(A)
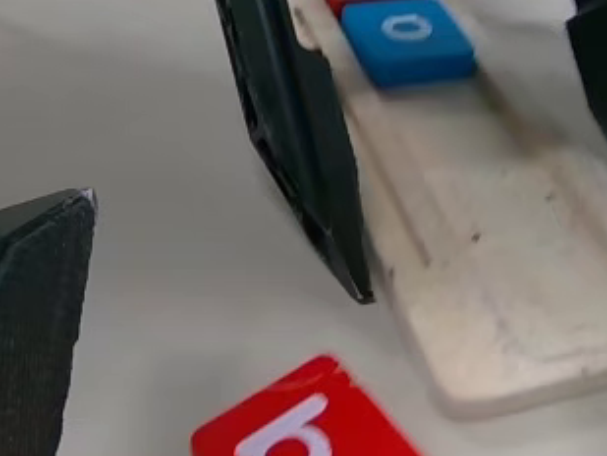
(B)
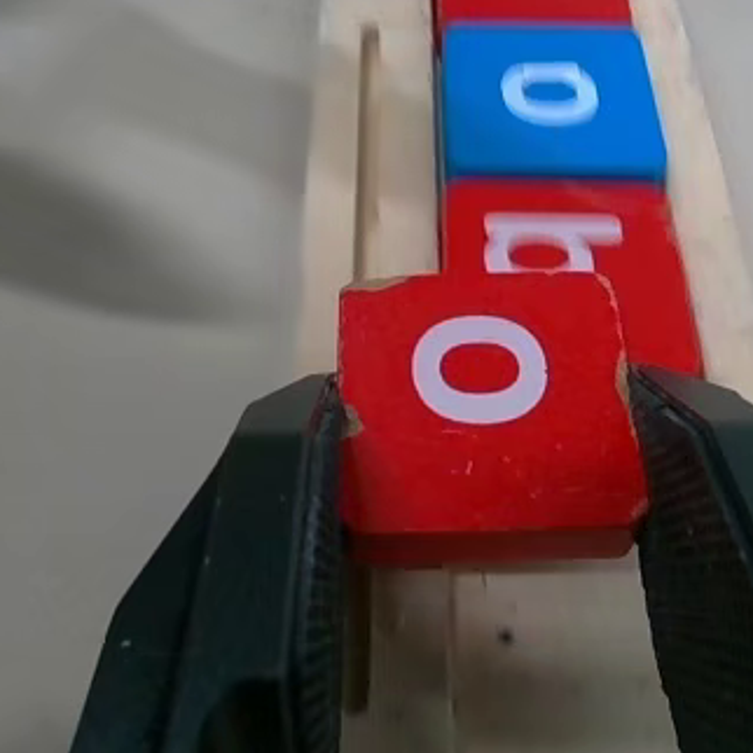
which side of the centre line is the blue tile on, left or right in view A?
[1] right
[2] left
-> [1]
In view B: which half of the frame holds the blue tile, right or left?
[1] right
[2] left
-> [1]
